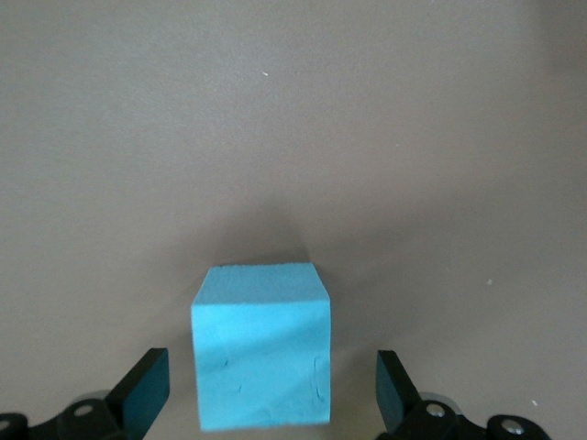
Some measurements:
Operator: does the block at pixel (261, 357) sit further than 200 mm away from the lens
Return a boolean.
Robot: False
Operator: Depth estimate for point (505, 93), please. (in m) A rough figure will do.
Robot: 0.20 m.
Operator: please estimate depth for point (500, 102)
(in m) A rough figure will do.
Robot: 0.20 m.
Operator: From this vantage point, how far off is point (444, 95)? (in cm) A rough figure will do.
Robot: 20 cm.
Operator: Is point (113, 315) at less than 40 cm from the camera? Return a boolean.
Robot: True
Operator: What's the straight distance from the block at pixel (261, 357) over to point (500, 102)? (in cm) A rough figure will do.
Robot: 19 cm.
